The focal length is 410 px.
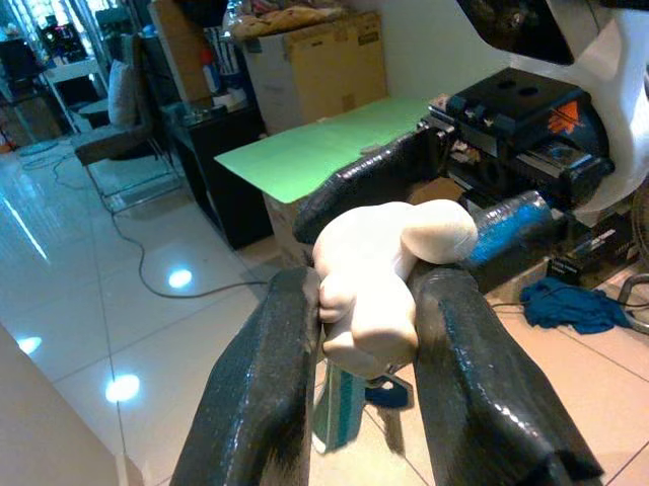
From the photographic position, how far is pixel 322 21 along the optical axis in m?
1.05

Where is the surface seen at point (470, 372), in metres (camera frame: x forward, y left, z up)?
(0.061, -0.021, -0.019)

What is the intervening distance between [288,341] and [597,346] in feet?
3.73

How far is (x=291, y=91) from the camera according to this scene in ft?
3.47

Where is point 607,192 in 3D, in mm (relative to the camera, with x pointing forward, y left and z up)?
(151, -103, 20)

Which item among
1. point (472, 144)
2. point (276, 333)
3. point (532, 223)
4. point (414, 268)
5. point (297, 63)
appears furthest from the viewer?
point (297, 63)

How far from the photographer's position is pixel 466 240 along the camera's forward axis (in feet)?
0.32

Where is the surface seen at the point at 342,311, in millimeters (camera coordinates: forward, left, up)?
(85, -3, -13)

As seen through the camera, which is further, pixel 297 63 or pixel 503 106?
pixel 297 63

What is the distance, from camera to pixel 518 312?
1.07 m

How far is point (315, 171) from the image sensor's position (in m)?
0.85

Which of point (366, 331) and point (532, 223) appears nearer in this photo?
point (366, 331)

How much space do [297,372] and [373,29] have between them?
1.18 meters

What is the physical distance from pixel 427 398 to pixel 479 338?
22 millimetres

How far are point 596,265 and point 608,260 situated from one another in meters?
0.05

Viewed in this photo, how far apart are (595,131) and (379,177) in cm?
7.7

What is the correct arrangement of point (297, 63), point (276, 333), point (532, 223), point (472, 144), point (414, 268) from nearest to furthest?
point (276, 333)
point (414, 268)
point (532, 223)
point (472, 144)
point (297, 63)

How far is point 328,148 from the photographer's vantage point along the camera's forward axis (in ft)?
3.02

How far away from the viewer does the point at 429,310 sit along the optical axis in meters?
0.08

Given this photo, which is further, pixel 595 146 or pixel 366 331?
pixel 595 146

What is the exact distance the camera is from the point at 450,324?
7.0 centimetres

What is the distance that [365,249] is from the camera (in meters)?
0.10
